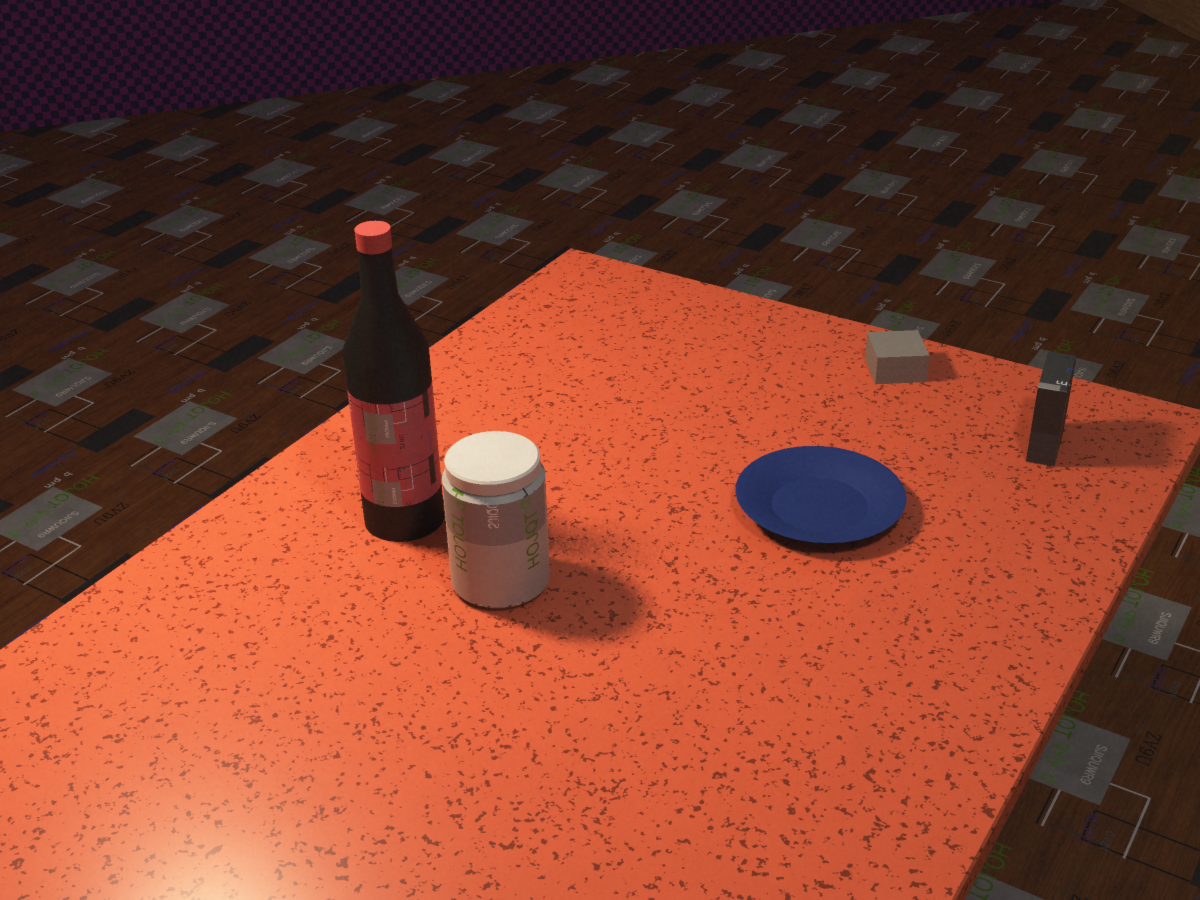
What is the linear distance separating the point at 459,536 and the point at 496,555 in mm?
36

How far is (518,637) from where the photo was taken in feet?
4.26

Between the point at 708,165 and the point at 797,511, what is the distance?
275.7 cm

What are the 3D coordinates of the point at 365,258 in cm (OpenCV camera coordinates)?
(-19.8, -16.2, 128.5)

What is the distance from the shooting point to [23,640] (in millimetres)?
1309

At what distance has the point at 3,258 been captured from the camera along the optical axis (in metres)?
3.68

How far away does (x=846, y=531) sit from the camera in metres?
1.40

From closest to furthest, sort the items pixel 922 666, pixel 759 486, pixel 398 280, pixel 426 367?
pixel 922 666 → pixel 426 367 → pixel 759 486 → pixel 398 280

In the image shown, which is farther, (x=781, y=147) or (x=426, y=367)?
(x=781, y=147)

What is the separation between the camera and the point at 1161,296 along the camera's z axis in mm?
3397

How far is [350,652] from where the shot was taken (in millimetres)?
1287

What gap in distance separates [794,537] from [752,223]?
247.1 cm

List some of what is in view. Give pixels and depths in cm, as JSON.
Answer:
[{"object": "jar", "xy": [496, 519], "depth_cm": 127.2}, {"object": "block", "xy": [897, 357], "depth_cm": 162.1}]

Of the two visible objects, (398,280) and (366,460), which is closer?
(366,460)

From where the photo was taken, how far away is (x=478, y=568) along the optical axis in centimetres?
130.3

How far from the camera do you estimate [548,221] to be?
379.2cm

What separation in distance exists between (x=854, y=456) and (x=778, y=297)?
1.98 m

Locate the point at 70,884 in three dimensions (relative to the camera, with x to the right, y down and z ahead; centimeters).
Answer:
(-37.7, 30.9, 108.3)
